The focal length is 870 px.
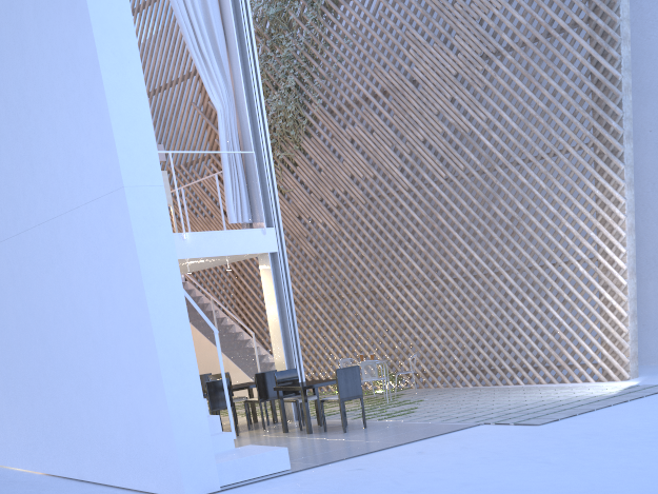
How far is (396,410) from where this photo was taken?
668 cm

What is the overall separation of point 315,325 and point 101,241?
4971mm

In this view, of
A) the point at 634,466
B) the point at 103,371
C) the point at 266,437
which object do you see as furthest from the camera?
the point at 266,437

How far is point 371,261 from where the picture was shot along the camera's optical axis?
339 inches

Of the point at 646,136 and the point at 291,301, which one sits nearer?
the point at 291,301

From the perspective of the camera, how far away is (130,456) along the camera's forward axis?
458cm

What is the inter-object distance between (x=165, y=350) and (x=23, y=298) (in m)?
1.62

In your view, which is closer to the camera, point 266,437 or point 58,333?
point 58,333

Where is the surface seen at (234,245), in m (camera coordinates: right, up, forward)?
(-0.67, -0.01, 6.70)

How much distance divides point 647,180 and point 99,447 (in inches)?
200

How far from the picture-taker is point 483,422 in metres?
5.38

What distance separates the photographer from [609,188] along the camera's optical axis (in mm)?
6833

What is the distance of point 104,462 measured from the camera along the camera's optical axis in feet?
16.0

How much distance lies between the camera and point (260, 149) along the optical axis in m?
6.97

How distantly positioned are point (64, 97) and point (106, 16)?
0.47 meters

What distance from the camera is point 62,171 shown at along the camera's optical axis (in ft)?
15.5

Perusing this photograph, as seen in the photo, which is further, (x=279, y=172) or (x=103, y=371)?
(x=279, y=172)

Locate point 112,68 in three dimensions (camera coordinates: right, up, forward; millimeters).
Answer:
(-897, 670, 4274)

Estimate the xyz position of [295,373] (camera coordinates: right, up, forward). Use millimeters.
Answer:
(-254, -855, 6451)

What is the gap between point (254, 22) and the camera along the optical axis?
9.54 meters

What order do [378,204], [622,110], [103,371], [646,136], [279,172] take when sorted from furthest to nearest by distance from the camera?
[279,172] > [378,204] > [646,136] > [622,110] > [103,371]

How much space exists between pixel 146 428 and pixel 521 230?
533 centimetres

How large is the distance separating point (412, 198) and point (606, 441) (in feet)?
13.9
